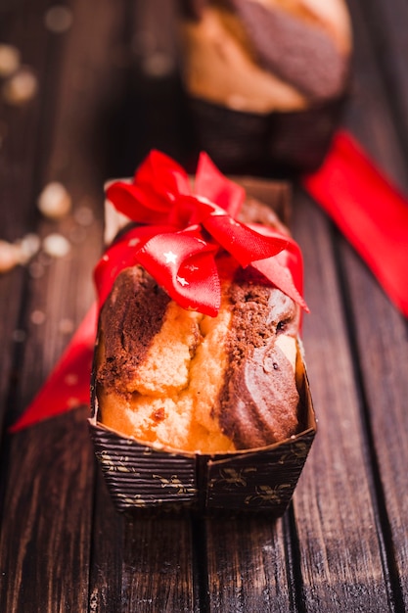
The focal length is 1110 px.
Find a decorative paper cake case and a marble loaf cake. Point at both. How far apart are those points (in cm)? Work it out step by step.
Decorative paper cake case: at (206, 471), depth ≈ 32.2 cm
Marble loaf cake: at (201, 361), depth ≈ 33.6 cm
Offset across the image ≈ 3.1 cm
Depth offset = 33.6 - 32.2 = 1.4 cm
Total distance = √(offset across the image² + depth offset²) = √(3.1² + 1.4²) = 3.4 cm
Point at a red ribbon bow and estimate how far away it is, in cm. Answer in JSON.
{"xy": [193, 235], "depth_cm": 34.3}
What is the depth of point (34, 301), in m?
0.426
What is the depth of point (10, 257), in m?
0.433
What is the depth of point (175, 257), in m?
0.333
